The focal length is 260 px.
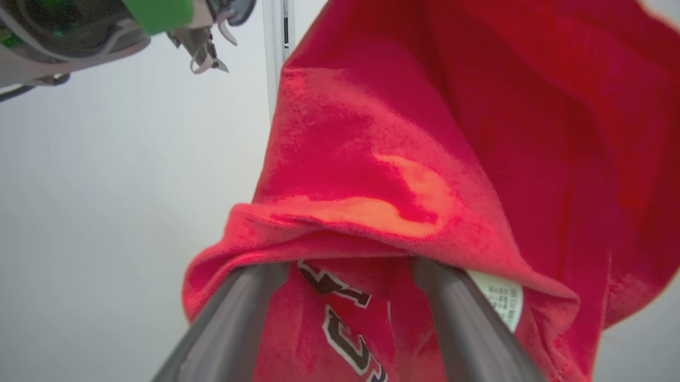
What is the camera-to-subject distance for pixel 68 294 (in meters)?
0.44

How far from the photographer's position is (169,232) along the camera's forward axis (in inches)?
20.24

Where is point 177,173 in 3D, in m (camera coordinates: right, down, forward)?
(-0.318, -0.032, 0.510)

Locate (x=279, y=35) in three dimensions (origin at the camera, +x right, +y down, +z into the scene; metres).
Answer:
(-0.140, -0.362, 0.600)

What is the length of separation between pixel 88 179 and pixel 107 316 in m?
0.26

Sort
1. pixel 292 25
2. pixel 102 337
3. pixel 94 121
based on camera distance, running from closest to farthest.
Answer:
1. pixel 94 121
2. pixel 102 337
3. pixel 292 25

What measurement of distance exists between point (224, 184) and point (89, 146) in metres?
0.24

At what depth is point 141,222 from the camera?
47.6 cm

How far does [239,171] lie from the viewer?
0.62m

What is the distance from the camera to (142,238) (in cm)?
47.9

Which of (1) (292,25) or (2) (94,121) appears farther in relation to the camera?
(1) (292,25)

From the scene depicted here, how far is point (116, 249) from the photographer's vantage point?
0.46 metres

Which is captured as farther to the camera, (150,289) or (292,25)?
(292,25)

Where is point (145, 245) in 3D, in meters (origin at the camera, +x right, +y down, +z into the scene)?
(-0.368, 0.106, 0.487)

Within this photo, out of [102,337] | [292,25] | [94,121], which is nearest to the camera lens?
[94,121]

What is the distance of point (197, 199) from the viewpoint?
1.801 feet

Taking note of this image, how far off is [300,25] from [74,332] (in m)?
0.78

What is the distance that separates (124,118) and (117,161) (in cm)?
7.5

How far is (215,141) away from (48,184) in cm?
28.1

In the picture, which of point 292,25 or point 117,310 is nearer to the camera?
point 117,310

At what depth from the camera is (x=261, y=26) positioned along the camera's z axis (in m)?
0.55

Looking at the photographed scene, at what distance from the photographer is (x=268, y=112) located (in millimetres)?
616

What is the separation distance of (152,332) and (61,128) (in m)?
0.42
